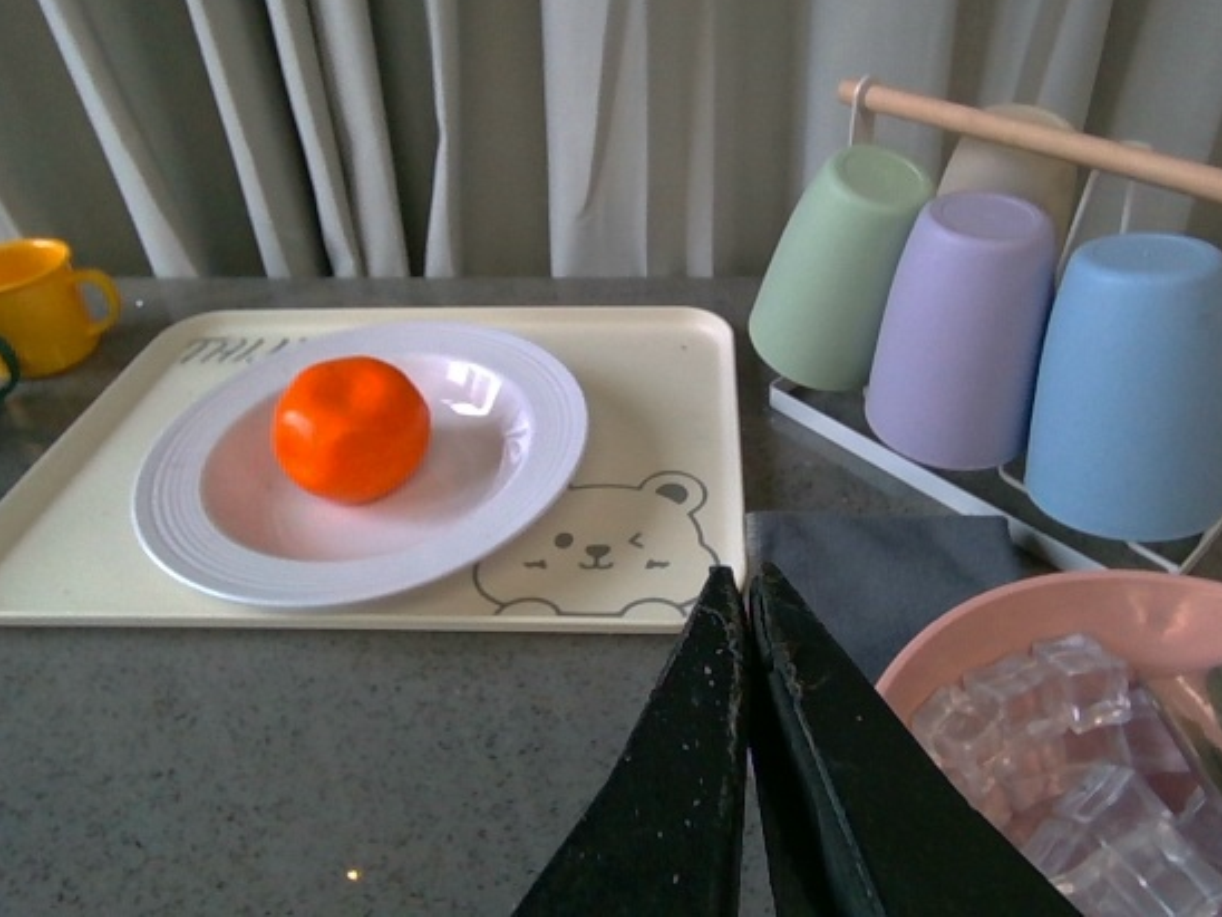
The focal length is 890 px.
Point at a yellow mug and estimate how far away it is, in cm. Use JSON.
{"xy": [21, 286], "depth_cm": 53.8}
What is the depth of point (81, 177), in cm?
66.5
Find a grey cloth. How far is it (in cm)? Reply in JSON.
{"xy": [879, 576], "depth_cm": 39.2}
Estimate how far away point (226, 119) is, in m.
0.605
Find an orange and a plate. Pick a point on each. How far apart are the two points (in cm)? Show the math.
Orange: pixel (348, 420), depth ≈ 42.9 cm
Plate: pixel (224, 520), depth ≈ 42.2 cm
Offset across the image ≈ 7.5 cm
Depth offset = 42.9 − 42.2 = 0.7 cm
Total distance = √(offset across the image² + depth offset²) = √(7.5² + 0.7²) = 7.5 cm
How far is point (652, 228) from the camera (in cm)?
64.3
